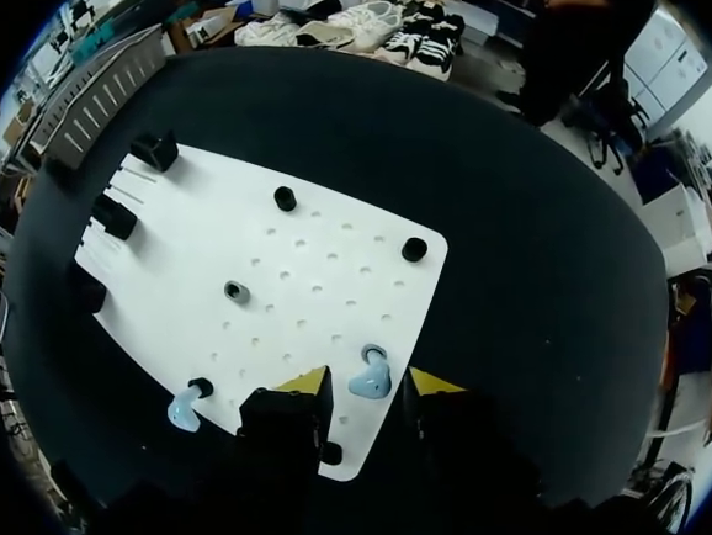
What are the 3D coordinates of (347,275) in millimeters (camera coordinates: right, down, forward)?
(-4, 4, 142)

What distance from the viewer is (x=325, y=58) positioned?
0.21 metres

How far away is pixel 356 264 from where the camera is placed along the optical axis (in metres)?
0.14

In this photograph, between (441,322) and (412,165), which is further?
(412,165)

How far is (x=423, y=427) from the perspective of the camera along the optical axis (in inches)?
2.83

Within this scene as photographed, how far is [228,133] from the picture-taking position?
0.18 m

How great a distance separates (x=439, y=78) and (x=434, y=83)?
45.8 cm

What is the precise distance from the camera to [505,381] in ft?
0.44

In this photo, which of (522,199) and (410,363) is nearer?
(410,363)

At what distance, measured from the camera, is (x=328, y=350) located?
0.430 ft

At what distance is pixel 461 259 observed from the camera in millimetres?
155

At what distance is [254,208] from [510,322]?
17.9 centimetres

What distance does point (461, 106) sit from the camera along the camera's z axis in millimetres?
197

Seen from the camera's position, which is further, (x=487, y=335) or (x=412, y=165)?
(x=412, y=165)

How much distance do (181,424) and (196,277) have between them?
0.283 feet

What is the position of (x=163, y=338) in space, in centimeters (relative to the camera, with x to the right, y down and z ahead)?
(-12.3, 4.4, 12.7)

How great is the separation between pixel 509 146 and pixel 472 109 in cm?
5.1
